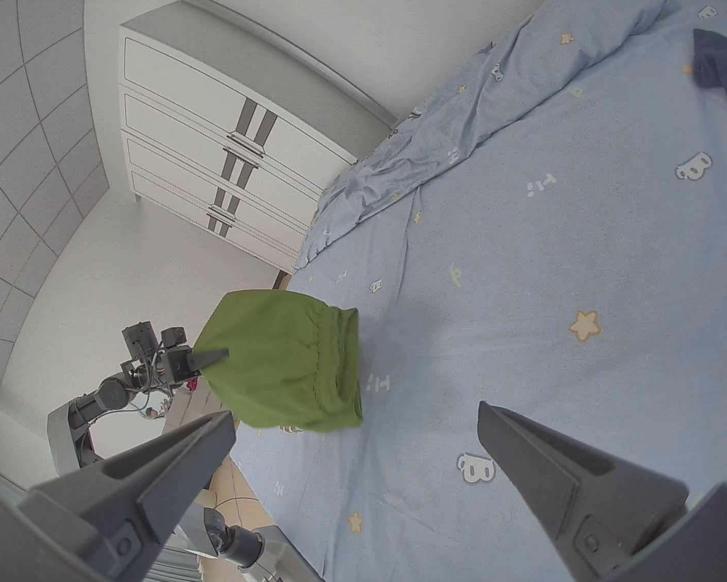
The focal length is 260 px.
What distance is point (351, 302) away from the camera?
0.706 m

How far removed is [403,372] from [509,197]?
34.5cm

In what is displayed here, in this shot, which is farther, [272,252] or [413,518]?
[272,252]

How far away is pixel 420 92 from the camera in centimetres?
131.5

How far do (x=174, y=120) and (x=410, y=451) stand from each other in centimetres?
189.3

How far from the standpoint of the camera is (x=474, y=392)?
0.318m

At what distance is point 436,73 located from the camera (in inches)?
46.87

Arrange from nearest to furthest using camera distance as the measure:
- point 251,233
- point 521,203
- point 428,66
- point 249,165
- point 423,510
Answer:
point 423,510 < point 521,203 < point 428,66 < point 249,165 < point 251,233

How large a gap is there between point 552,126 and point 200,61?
145.1 centimetres

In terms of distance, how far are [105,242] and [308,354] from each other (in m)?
3.924

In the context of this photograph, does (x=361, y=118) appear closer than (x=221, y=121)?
No

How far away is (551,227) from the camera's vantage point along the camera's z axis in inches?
12.57

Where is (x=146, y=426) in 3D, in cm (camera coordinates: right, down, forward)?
(-249.0, 159.9, 231.9)

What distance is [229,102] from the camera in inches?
42.15

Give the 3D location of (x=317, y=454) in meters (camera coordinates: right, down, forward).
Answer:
(-0.095, 0.350, 0.512)

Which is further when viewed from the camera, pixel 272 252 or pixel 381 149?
pixel 272 252

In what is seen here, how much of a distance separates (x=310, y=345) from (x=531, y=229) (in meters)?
0.372

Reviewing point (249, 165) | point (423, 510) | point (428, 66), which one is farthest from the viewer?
point (249, 165)

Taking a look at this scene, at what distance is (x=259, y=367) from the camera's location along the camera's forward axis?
0.367 meters

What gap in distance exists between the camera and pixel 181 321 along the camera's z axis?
2890 millimetres

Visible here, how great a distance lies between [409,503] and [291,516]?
34.8 cm

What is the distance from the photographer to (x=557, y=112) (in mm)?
368

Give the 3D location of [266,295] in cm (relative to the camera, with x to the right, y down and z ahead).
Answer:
(-16.5, 0.8, 43.6)
